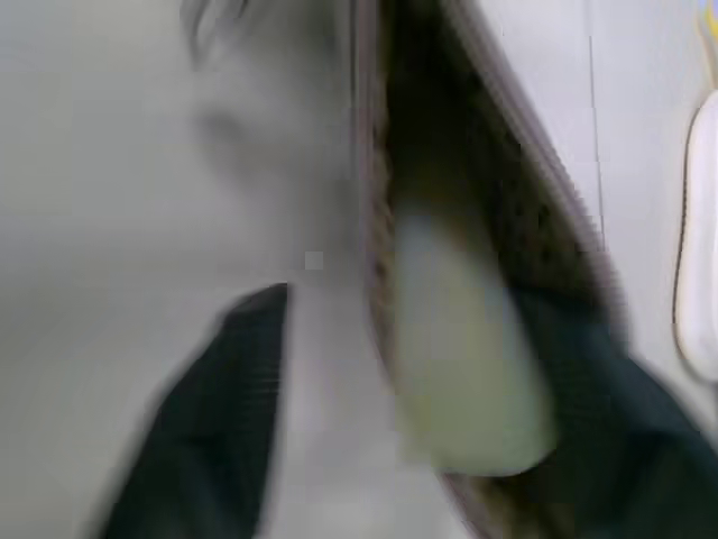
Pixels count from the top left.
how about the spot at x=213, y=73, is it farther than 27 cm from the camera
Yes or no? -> No.
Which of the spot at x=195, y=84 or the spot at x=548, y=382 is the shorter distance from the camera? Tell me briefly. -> Looks like the spot at x=548, y=382.
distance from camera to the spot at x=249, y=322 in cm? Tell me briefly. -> Somewhere near 8.1 cm.
